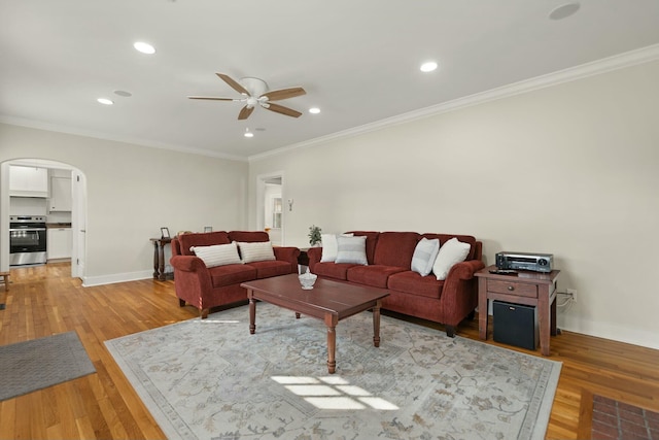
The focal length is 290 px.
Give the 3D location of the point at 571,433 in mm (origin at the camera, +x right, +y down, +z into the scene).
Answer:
(1320, 1160, 1585)

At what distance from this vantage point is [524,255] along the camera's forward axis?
291 cm

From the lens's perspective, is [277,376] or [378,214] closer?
[277,376]

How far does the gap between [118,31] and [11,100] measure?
2732 mm

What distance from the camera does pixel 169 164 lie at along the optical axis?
5934 mm

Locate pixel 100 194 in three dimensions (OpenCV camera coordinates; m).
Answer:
(-4.01, -0.45, 5.10)

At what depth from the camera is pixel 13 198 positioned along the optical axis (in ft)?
22.8

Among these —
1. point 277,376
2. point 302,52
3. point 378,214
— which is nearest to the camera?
point 277,376

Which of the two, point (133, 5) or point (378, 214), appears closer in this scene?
point (133, 5)

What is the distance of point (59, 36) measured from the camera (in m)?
2.40

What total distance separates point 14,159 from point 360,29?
5459 millimetres

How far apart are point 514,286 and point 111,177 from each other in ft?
20.7

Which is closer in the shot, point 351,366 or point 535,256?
point 351,366

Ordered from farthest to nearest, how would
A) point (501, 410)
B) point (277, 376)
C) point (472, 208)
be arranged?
point (472, 208)
point (277, 376)
point (501, 410)

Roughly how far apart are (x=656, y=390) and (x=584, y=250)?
4.25 ft

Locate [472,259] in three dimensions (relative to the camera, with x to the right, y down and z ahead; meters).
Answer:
(1.64, 0.45, 3.35)

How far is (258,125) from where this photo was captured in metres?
4.73

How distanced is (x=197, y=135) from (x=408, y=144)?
12.2 ft

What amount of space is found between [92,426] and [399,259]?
3.24 metres

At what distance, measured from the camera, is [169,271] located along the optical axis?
5.91 m

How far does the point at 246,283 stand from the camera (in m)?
3.00

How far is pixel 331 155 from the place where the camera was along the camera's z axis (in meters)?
5.33

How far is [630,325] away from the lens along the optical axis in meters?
2.71
